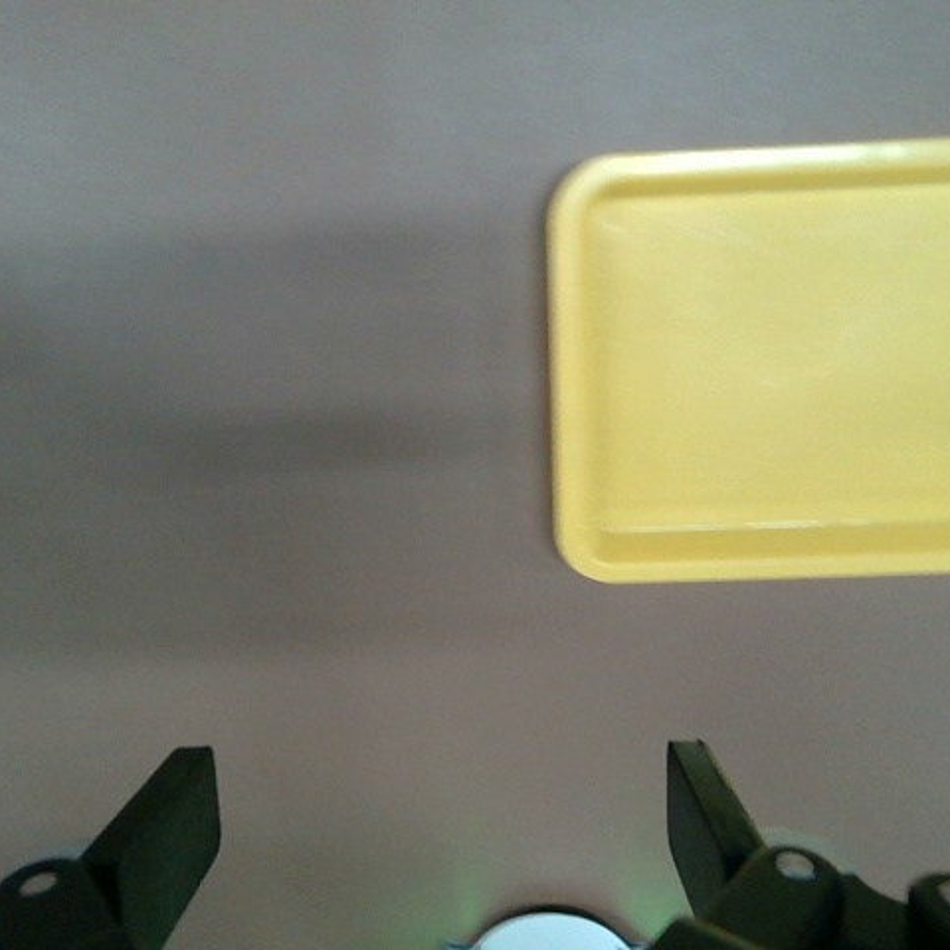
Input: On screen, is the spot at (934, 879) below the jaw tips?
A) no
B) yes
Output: B
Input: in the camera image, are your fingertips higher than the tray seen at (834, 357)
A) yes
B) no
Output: B
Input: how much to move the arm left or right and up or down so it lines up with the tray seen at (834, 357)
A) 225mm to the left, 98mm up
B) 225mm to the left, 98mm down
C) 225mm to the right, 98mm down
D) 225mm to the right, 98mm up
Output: D
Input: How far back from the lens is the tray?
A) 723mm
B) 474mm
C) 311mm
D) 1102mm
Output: B
